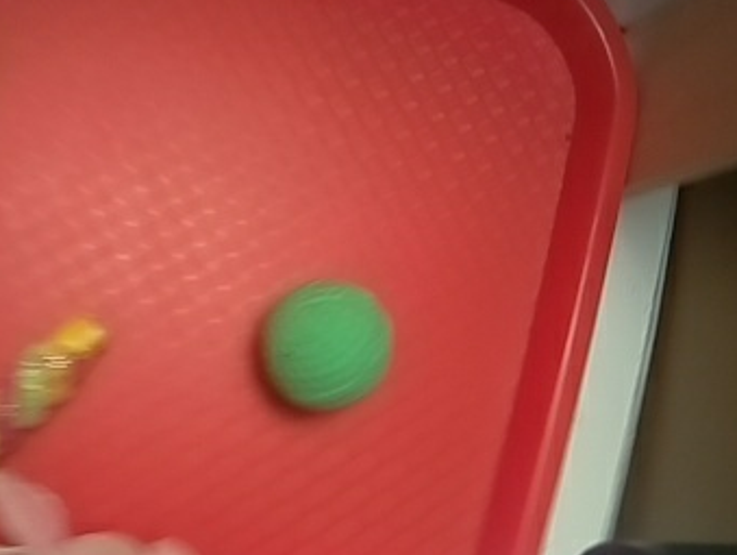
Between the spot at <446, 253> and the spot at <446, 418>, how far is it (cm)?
6.1 centimeters
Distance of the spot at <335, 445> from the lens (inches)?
9.9 inches
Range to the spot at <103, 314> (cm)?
22.5 centimeters
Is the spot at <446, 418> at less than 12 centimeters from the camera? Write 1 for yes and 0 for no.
0
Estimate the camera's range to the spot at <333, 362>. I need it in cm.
22.2 centimeters
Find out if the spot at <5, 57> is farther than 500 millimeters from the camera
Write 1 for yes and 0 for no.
0
